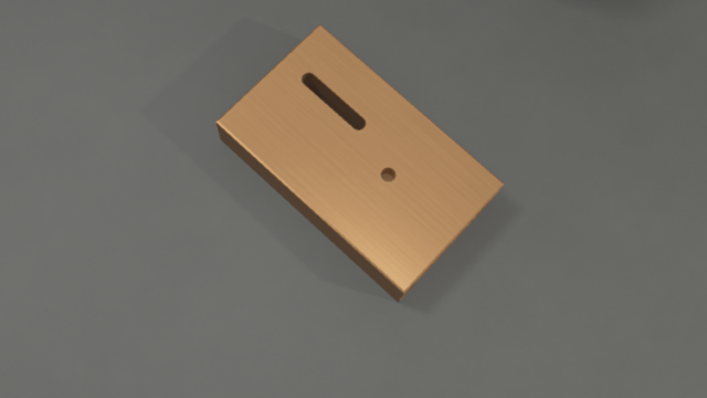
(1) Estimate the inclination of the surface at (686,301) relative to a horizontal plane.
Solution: 0 degrees
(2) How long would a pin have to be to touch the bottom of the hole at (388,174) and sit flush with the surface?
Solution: 0.6 centimetres
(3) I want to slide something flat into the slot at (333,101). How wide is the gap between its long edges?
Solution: 0.5 centimetres
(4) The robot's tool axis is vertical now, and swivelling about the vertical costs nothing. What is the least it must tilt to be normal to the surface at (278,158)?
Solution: 0 degrees
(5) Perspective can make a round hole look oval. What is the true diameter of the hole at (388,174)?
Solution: 0.5 centimetres
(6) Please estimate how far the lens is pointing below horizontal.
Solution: 73 degrees
